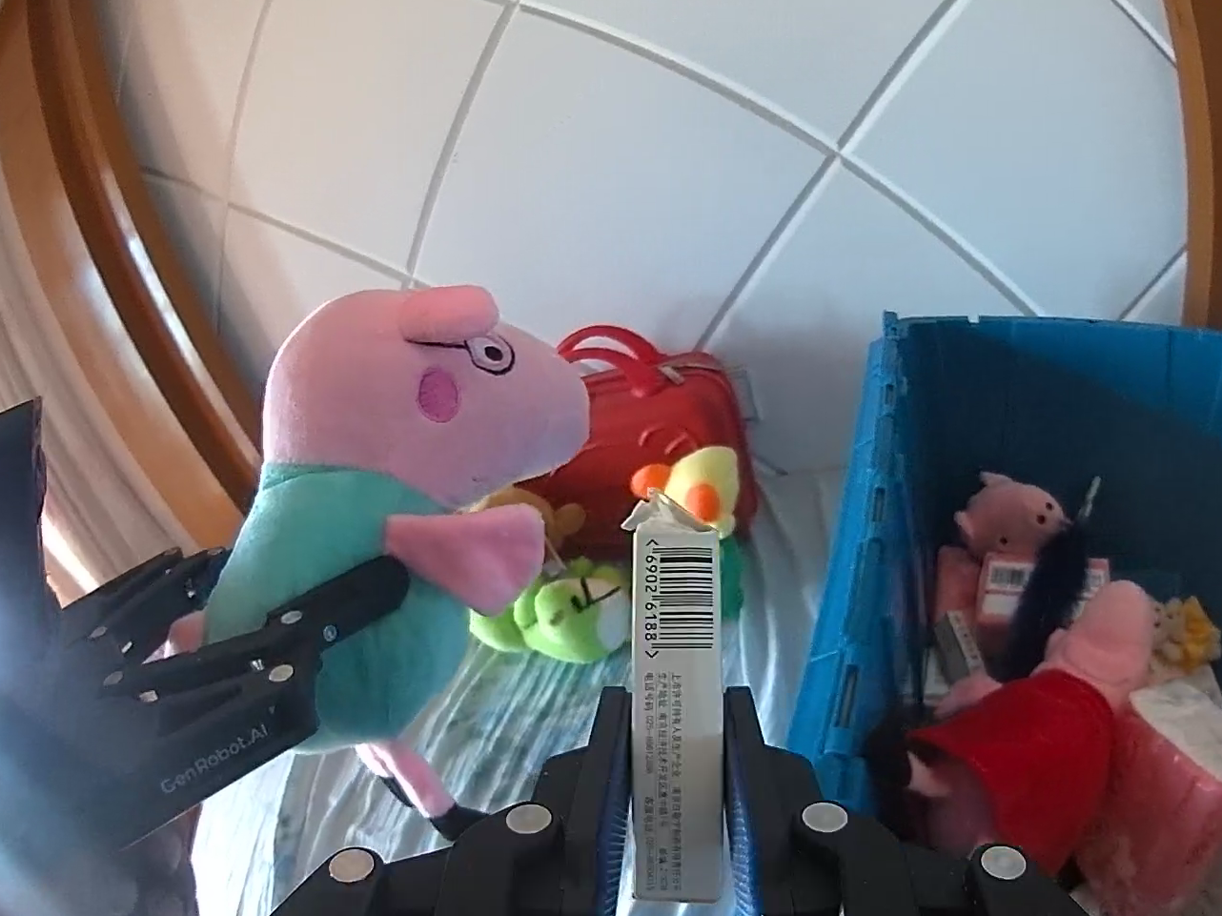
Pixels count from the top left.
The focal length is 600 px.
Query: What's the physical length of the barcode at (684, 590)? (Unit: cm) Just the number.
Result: 1.9
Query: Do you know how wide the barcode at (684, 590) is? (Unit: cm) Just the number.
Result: 1.1
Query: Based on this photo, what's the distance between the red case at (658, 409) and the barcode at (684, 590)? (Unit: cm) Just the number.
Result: 55.1
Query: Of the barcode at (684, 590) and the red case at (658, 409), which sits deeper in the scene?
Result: red case
